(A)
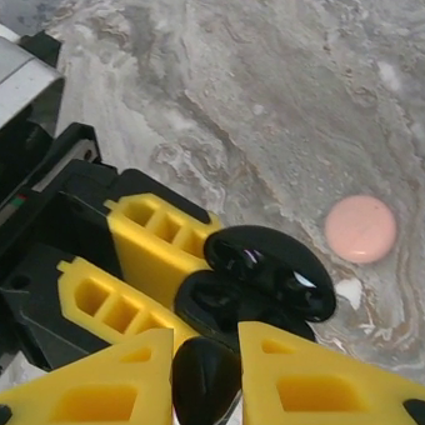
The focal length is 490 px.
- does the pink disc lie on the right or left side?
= right
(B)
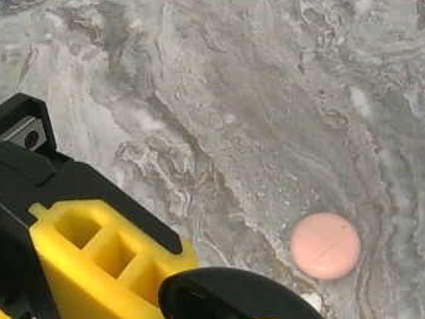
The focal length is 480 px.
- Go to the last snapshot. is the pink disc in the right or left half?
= right
